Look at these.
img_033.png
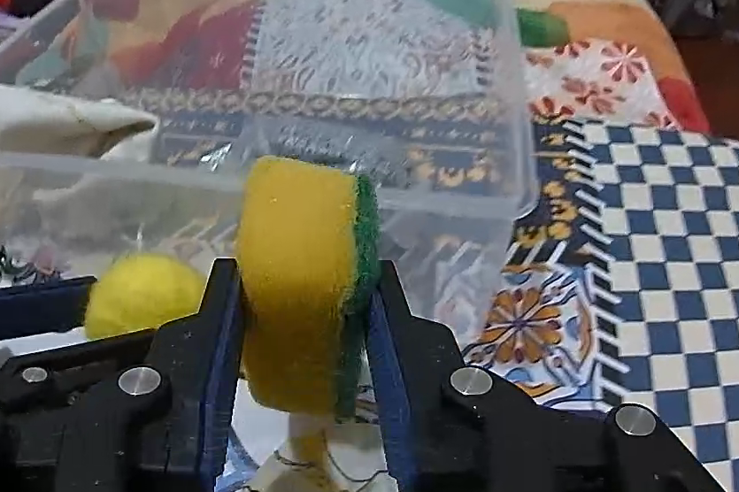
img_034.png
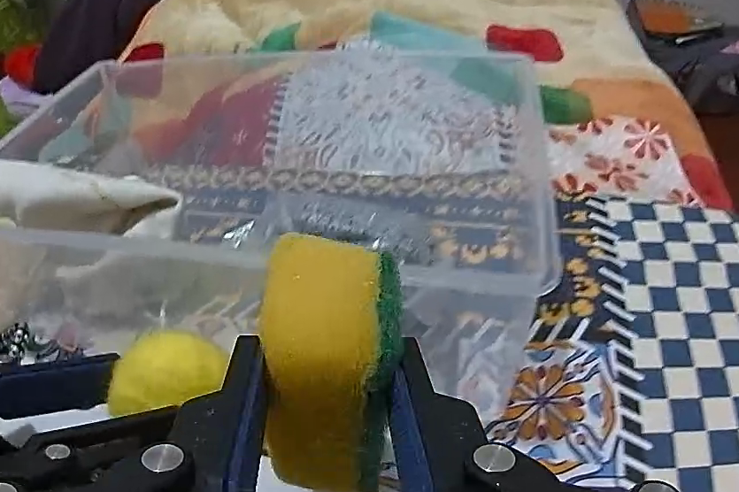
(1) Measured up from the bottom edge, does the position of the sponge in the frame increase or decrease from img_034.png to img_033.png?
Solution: Increase
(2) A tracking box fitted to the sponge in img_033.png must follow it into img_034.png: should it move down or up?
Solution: Down
